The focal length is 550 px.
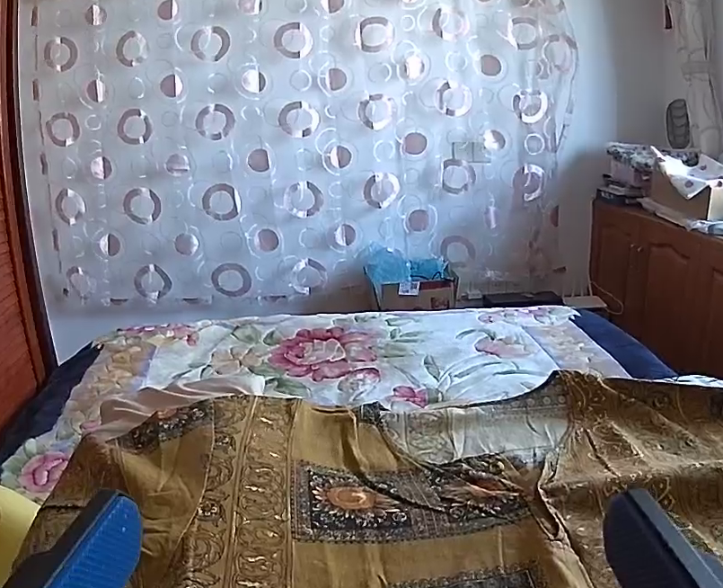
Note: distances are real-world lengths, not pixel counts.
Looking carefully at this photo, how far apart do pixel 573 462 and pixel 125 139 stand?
1.97 m

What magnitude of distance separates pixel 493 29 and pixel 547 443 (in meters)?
1.92

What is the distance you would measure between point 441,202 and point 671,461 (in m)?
1.80

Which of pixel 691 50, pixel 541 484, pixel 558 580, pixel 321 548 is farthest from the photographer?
pixel 691 50

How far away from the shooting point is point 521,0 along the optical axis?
1.92 m

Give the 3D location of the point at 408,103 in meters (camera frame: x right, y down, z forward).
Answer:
(0.172, -0.715, 2.007)

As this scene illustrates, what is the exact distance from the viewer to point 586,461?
0.42 m

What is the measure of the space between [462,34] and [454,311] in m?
1.13

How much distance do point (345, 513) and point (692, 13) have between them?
2.22m

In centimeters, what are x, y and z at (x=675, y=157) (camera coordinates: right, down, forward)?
(118.9, -54.4, 184.5)

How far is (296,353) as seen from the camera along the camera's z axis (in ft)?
4.10

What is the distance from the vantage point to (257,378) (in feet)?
3.69

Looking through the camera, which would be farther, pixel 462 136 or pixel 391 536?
pixel 462 136

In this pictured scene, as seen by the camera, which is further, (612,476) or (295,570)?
(612,476)

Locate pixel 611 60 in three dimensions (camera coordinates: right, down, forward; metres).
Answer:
(1.023, -0.990, 2.012)

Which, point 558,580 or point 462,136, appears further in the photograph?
point 462,136

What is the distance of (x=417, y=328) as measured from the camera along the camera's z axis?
1.41m

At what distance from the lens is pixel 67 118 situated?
1.86m

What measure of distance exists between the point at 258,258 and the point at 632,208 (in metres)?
1.46

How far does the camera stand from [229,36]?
1860 millimetres

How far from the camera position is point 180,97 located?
6.225 ft

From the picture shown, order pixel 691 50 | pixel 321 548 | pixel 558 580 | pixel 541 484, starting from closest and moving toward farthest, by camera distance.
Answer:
pixel 558 580 → pixel 321 548 → pixel 541 484 → pixel 691 50

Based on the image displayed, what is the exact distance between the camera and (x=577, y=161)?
2114 mm
